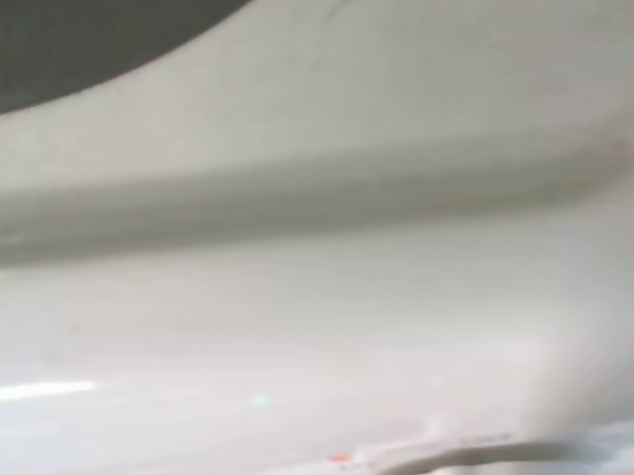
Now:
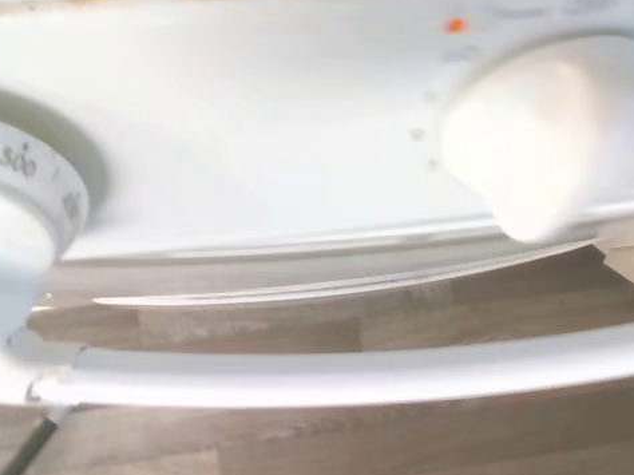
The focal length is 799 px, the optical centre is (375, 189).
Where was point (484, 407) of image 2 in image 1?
hidden
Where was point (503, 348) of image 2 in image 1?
out of view
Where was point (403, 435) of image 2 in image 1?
hidden
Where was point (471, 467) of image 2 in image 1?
out of view
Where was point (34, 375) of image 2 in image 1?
out of view
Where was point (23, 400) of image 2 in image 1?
out of view
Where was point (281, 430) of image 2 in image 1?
hidden
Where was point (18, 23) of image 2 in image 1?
out of view
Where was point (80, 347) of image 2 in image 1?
out of view
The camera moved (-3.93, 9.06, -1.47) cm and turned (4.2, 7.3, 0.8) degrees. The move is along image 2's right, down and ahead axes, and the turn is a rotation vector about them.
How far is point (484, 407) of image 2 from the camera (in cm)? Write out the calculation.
Match in image 1: hidden, so can't triangulate
Estimated depth ≈ 104.6 cm
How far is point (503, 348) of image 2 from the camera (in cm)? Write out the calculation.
Match in image 1: out of view, so can't triangulate
Estimated depth ≈ 26.8 cm
